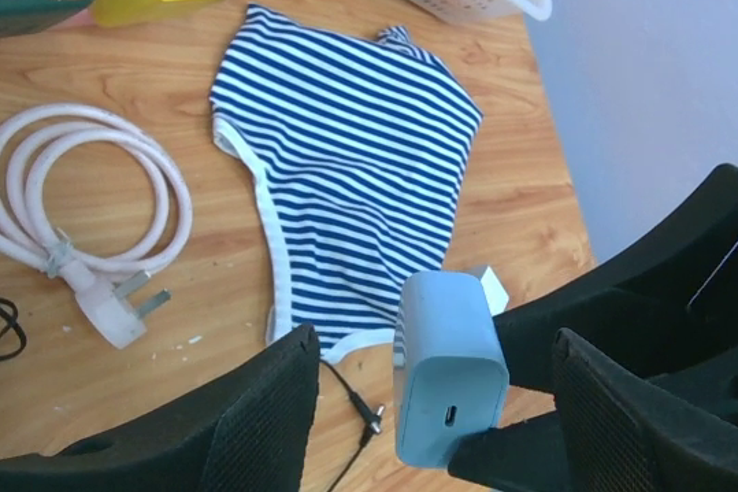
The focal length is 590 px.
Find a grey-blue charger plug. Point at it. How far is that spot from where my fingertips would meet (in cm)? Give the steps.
Where the fingertips would meet: at (432, 333), depth ~ 14.9 cm
Grey-blue charger plug: at (451, 373), depth ~ 15.4 cm
Forward = object depth - fingertip depth = 15.4 - 14.9 = 0.5 cm
Right of the fingertips ~ 0.5 cm
Down from the fingertips ~ 1.1 cm
Straight-line distance = sqrt(forward**2 + right**2 + down**2) = sqrt(0.5**2 + 0.5**2 + 1.1**2) = 1.3 cm
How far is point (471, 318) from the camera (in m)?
0.167
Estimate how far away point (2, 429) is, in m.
0.273
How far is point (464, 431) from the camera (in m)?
0.165
